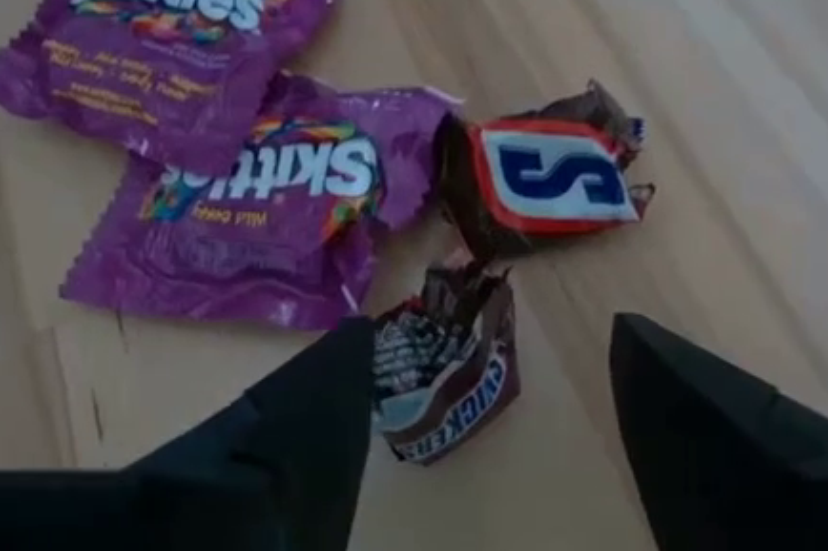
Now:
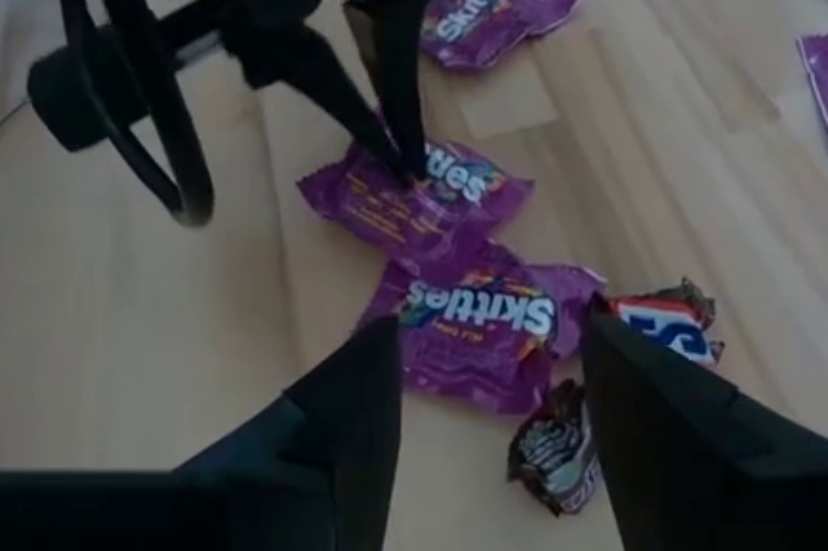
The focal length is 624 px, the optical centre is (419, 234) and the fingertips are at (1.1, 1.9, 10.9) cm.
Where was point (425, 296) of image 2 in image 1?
[183, 172]
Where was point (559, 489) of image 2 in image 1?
[394, 425]
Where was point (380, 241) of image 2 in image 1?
[116, 129]
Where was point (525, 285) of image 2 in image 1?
[329, 123]
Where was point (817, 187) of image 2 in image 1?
out of view
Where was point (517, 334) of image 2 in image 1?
[318, 202]
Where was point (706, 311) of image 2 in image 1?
[627, 137]
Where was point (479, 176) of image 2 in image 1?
out of view
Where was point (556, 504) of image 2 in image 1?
[395, 449]
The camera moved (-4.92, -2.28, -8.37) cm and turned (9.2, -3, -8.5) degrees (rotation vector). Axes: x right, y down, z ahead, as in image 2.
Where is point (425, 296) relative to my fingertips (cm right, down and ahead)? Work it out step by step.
Same point in image 1: (183, 172)
Lens distortion: small
Without the rotation = (183, 172) rotated by (-9.2, 3, 8.5) degrees = (225, 241)
Parallax in x = 225 − 425 = -200 px
Pixels from centre = 225 − 419 = -194 px
Depth = (focal length × move right − pixels from centre × move ahead) / parallax = (624 × (-4.92) − (-194) × (-8.37)) / (-200) = (-3070.08 − 1623.78) / (-200) = -4693.86 / (-200) = 23.5 cm
Right of the camera = (x − centre x) × depth / focal length = (425 − 419) × 23.5 / 624 = 0.2 cm
Down from the camera = (y − centre y) × depth / focal length = (296 − 234) × 23.5 / 624 = 2.3 cm
From the fingertips = (right, down, depth) − fingertips = (0.2, 2.3, 23.5) − (1.1, 1.9, 10.9) = (-0.9, 0.4, 12.6) cm
Between the fingers? no
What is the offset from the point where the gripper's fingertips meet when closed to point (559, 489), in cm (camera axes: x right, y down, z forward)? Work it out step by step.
Same point in image 1: (394, 425)
Lens distortion: small
Without the rotation = (394, 425) rotated by (-9.2, 3, 8.5) degrees = (389, 537)
Parallax in x = 389 − 559 = -170 px
Pixels from centre = 389 − 419 = -30 px
Depth = (focal length × move right − pixels from centre × move ahead) / parallax = (624 × (-4.92) − (-30) × (-8.37)) / (-170) = (-3070.08 − 251.1) / (-170) = -3321.18 / (-170) = 19.5 cm
Right of the camera = (x − centre x) × depth / focal length = (559 − 419) × 19.5 / 624 = 4.4 cm
Down from the camera = (y − centre y) × depth / focal length = (489 − 234) × 19.5 / 624 = 8.0 cm
From the fingertips = (right, down, depth) − fingertips = (4.4, 8.0, 19.5) − (1.1, 1.9, 10.9) = (3.3, 6.1, 8.6) cm
Between the fingers? no
